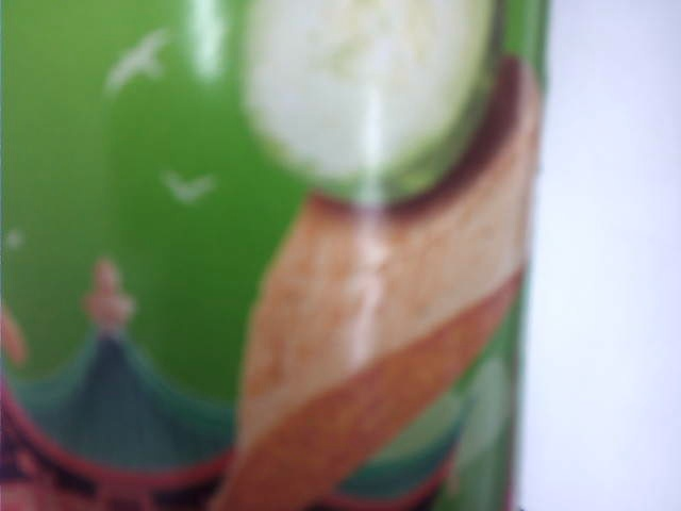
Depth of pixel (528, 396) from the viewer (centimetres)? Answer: Depth: 26.2 centimetres.
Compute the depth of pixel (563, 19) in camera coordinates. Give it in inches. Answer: Depth: 11.1 inches.
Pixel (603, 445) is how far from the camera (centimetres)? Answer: Looks like 25.2 centimetres.
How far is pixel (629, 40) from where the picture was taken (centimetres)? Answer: Somewhere near 27.5 centimetres.
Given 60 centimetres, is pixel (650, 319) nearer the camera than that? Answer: yes
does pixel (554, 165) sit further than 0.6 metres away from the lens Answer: no
